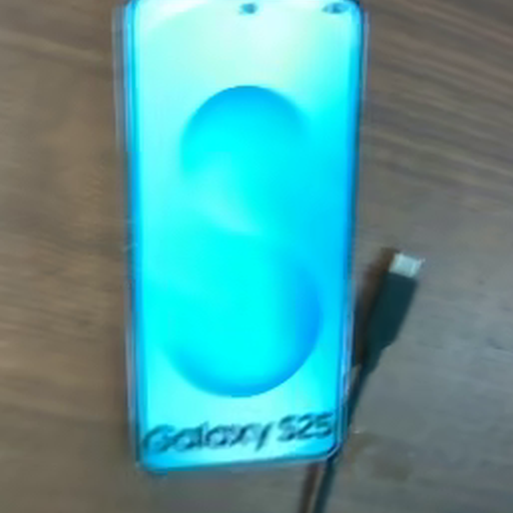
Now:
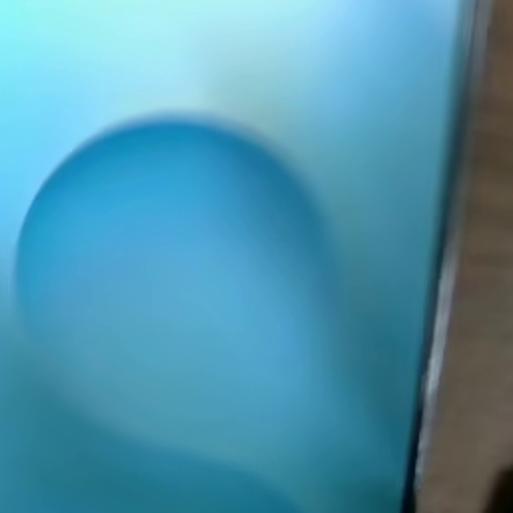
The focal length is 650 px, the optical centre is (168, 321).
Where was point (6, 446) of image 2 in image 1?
[159, 226]
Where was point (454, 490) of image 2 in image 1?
[347, 271]
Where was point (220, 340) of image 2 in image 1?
[255, 181]
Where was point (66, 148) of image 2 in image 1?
[197, 94]
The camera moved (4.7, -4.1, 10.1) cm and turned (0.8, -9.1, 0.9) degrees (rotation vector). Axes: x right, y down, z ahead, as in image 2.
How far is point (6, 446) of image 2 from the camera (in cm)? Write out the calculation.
Same point in image 1: (159, 226)
Lens distortion: small
With the camera's turn undone = (159, 226) rotated by (-0.8, 9.1, -0.9) degrees = (261, 234)
Parallax in x = 261 - 6 = 255 px
Pixels from centre = 261 - 168 = 93 px
Depth = (focal length * move right - pixels from centre * move ahead) / parallax = (650 * 4.7 - 93 * 10.1) / 255 = (3055 - 939.3) / 255 = 2115.7 / 255 = 8.3 cm
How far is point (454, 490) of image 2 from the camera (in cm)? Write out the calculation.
Same point in image 1: (347, 271)
Lens distortion: small
With the camera's turn undone = (347, 271) rotated by (-0.8, 9.1, -0.9) degrees = (463, 274)
Parallax in y = 274 - 490 = -216 px
Pixels from centre = 274 - 321 = -47 px
Depth = (focal length * move down - pixels from centre * move ahead) / parallax = (650 * (-4.1) - (-47) * 10.1) / (-216) = (-2665 - (-474.7)) / (-216) = -2190.3 / (-216) = 10.1 cm
